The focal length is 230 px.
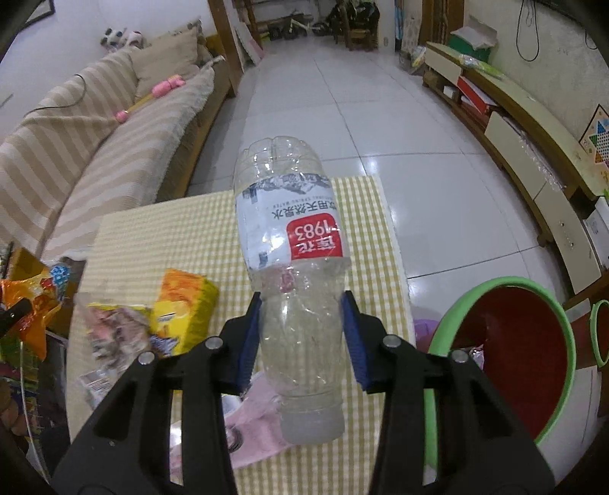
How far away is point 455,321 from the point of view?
17.4 centimetres

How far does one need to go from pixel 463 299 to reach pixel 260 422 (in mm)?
219

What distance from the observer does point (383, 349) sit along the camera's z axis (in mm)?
73

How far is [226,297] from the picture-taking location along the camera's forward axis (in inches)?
9.95

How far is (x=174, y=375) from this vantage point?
6.2cm

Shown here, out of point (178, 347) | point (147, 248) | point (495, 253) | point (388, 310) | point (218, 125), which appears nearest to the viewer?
point (178, 347)

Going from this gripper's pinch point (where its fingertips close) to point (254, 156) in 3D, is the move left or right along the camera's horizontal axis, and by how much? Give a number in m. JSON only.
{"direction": "left", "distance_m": 0.031}

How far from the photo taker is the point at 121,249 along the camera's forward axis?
315 millimetres

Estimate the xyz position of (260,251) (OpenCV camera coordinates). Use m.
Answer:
(-0.020, 0.006, 0.112)

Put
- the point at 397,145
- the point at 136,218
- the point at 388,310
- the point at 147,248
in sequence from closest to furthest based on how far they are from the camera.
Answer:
the point at 388,310, the point at 147,248, the point at 136,218, the point at 397,145

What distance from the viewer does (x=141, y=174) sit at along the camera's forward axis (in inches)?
21.67

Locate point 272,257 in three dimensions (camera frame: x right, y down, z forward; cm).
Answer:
(-1.4, 0.8, 10.9)

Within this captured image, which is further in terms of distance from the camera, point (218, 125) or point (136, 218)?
point (218, 125)

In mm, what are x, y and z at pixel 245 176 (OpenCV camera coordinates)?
(-34, -37, 132)

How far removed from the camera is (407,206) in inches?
32.56

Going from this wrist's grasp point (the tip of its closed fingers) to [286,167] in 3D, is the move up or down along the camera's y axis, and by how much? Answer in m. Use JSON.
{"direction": "up", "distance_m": 0.077}

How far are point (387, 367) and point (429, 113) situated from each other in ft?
5.246

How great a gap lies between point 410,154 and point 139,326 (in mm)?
1159

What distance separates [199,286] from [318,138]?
1064 millimetres

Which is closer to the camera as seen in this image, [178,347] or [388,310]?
[178,347]

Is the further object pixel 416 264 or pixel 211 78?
pixel 211 78

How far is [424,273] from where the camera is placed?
685 millimetres

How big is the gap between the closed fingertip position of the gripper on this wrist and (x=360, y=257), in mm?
146

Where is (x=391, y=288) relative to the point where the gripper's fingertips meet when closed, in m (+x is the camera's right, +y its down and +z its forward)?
(0.094, 0.016, 0.105)

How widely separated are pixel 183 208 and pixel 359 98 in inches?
56.58

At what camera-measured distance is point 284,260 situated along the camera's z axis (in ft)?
0.353

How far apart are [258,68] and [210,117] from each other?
1485 mm
